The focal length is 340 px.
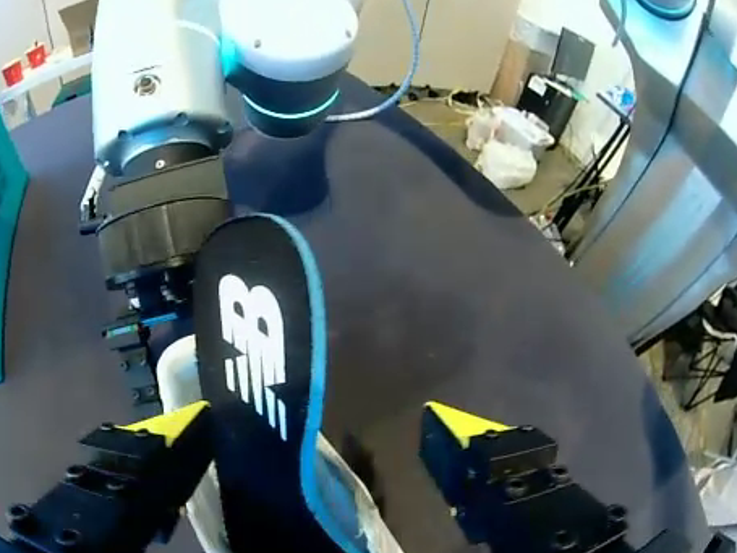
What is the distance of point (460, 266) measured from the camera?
355mm

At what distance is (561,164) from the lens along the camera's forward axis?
90.03 inches

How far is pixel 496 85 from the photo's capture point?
2434 mm

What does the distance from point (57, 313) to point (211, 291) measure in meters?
0.277

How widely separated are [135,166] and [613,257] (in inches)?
31.44

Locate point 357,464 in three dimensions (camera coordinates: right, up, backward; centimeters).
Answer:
(-0.4, -13.6, -22.3)

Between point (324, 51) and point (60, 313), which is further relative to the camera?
point (60, 313)

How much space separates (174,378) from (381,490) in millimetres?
170

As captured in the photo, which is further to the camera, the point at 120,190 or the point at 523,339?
the point at 523,339

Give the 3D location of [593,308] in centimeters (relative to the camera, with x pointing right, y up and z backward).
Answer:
(28.5, -3.9, -36.2)

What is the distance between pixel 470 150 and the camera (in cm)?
208.0

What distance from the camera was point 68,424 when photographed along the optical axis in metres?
0.179

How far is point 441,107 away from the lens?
241.8 cm

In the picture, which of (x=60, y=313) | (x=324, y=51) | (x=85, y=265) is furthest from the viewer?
(x=85, y=265)

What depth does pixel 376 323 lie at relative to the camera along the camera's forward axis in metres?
0.296

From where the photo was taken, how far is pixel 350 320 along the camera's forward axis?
0.964 feet

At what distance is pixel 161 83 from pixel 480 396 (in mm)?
326
